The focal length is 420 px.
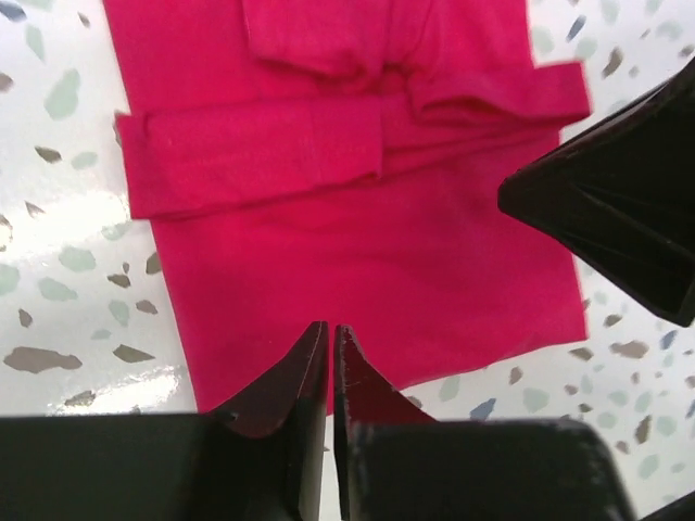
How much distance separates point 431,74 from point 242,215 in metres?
0.124

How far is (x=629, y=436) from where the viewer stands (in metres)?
0.289

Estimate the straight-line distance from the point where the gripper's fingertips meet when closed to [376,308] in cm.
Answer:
8.1

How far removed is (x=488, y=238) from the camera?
0.785ft

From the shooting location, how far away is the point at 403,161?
0.213 meters

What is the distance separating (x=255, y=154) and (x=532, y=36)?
18.4 centimetres

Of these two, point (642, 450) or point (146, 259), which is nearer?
point (146, 259)

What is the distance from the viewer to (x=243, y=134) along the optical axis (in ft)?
0.617

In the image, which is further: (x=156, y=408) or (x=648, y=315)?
(x=648, y=315)

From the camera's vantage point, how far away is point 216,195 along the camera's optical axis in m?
0.193

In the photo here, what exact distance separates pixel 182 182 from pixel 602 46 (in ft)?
0.865

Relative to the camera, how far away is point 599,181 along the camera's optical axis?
0.437 feet

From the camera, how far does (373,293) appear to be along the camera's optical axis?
8.92 inches

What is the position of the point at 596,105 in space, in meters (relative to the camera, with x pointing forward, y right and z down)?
(0.264, 0.153, -0.100)

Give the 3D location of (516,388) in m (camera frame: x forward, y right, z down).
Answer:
(0.264, 0.101, 0.078)

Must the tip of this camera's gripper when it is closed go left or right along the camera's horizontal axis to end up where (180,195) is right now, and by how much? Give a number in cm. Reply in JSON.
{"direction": "left", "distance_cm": 6.9}

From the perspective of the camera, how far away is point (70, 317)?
0.200 meters

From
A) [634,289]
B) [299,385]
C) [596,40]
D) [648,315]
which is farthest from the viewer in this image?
[648,315]

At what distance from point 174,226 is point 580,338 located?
0.245 m

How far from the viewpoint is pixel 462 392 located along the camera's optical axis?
25.4cm

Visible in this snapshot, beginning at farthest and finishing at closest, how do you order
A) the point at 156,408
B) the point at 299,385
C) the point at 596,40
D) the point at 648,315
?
the point at 648,315 > the point at 596,40 > the point at 156,408 > the point at 299,385

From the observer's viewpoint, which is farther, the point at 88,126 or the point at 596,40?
the point at 596,40

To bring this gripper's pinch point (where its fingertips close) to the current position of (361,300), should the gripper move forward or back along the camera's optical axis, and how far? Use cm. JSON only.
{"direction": "forward", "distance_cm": 7.7}

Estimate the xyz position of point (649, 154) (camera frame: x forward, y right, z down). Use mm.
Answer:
(115, 81, -30)

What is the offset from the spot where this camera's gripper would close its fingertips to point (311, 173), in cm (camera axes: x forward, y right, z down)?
(4.2, -1.1, -6.5)

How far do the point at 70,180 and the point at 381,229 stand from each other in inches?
5.95

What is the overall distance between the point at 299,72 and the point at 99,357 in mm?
168
